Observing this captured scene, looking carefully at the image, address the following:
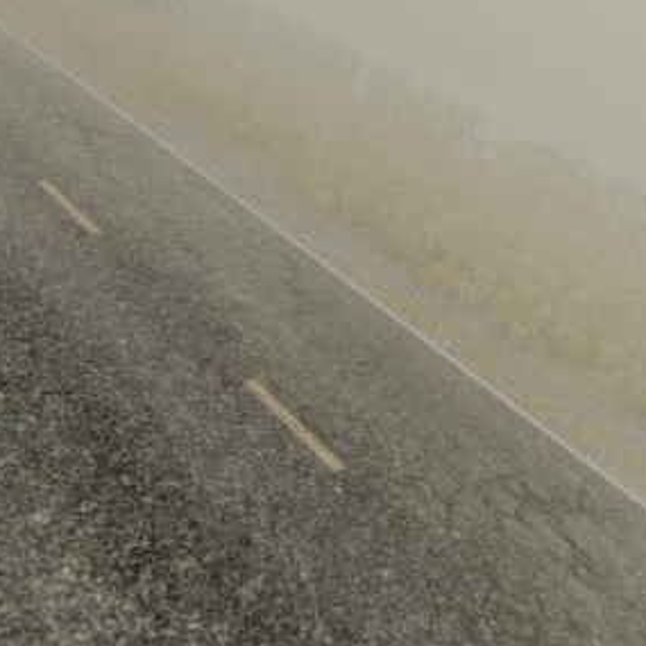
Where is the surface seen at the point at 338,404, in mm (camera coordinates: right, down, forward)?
(194, 880, 8334)

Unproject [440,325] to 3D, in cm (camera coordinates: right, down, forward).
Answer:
(189, -1, 1154)

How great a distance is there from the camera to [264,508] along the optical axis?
654 centimetres

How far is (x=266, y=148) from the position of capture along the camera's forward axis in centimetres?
1675

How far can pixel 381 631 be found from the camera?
5.84 meters

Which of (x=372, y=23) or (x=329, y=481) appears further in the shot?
(x=372, y=23)

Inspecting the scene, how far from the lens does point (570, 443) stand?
9875mm

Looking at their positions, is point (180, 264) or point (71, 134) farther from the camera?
point (71, 134)

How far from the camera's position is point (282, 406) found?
792cm

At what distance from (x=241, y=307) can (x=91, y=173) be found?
162 inches

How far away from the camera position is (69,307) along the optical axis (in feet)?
26.9

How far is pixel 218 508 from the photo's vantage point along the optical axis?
637 centimetres

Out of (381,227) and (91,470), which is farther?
(381,227)

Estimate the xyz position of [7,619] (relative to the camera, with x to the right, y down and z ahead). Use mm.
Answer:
(-2038, 1897, 5037)

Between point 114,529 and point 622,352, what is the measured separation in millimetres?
10545

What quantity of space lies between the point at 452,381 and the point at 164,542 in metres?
5.07

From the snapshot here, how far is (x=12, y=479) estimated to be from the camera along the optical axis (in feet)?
19.6

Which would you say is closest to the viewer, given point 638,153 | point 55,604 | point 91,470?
point 55,604

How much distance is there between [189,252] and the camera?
1043 centimetres

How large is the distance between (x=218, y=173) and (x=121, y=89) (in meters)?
4.77

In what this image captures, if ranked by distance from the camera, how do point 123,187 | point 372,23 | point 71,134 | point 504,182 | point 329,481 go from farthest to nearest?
point 372,23
point 504,182
point 71,134
point 123,187
point 329,481

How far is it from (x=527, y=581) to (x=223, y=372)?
369 cm
